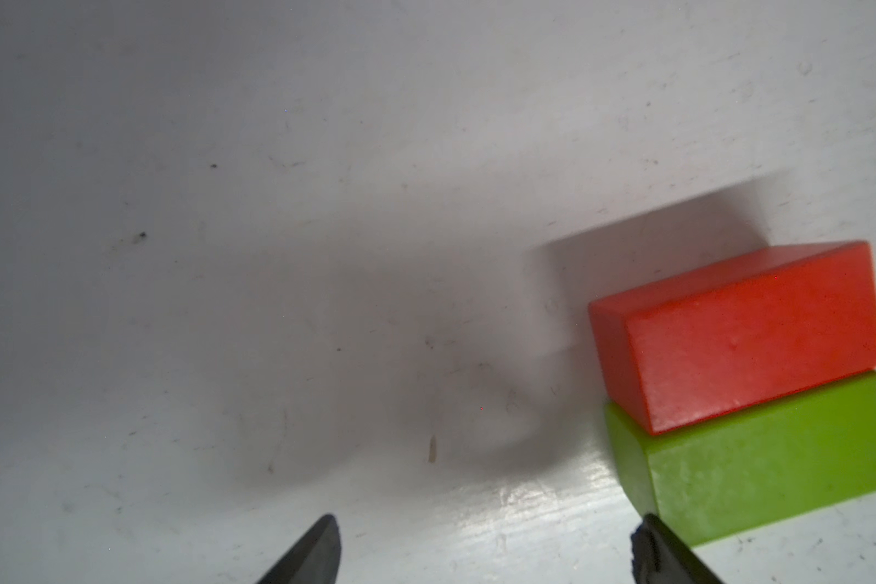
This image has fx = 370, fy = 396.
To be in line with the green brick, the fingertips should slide 8cm right.
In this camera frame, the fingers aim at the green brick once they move up.
